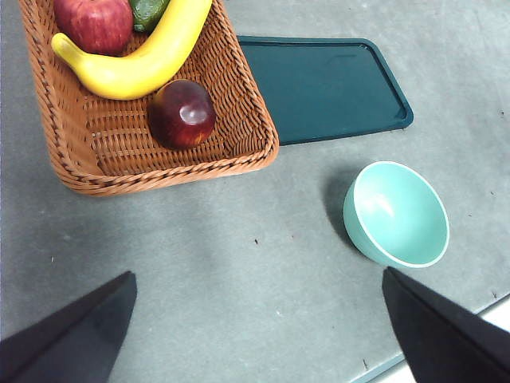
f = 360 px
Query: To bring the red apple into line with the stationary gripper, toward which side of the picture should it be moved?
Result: Right
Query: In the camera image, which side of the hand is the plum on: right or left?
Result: Left
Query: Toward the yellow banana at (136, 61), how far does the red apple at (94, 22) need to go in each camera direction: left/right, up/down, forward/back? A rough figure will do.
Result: Right by 31 millimetres; down by 27 millimetres; forward by 19 millimetres
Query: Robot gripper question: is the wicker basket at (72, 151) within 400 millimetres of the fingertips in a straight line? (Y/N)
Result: Y
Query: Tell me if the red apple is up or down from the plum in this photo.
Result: Up
